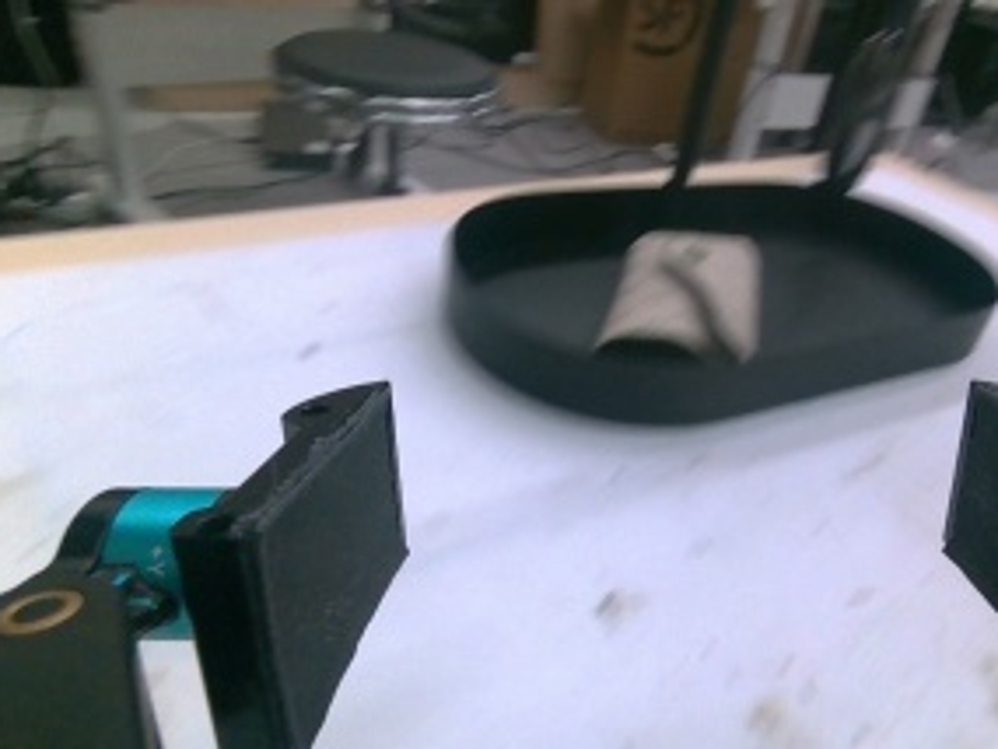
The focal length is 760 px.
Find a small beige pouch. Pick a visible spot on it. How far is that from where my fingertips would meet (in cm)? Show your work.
Where the fingertips would meet: at (674, 470), depth ~ 11.4 cm
Small beige pouch: at (684, 306), depth ~ 30.5 cm
Forward = object depth - fingertip depth = 30.5 - 11.4 = 19.1 cm
Right of the fingertips ~ 2.0 cm
Down from the fingertips ~ -5.3 cm
Straight-line distance = sqrt(forward**2 + right**2 + down**2) = sqrt(19.1**2 + 2.0**2 + (-5.3)**2) = 19.9 cm
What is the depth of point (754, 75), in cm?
235.7
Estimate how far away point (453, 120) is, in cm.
105.3
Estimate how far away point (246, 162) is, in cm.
199.0
